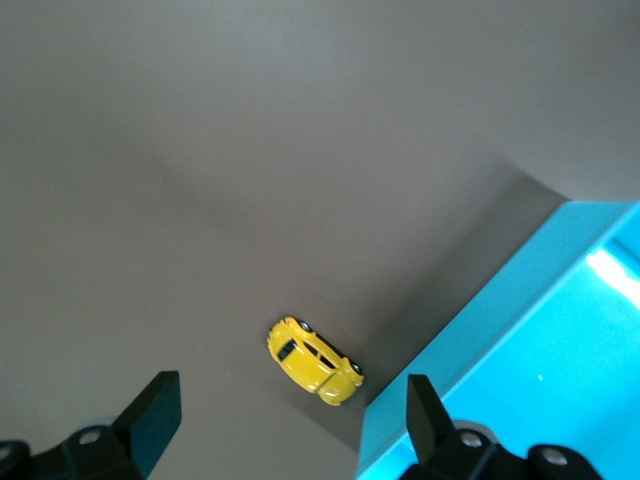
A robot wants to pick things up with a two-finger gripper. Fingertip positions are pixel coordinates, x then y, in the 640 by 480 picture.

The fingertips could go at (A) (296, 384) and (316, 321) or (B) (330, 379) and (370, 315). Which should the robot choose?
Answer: A

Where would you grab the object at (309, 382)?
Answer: [[294, 389], [337, 329]]

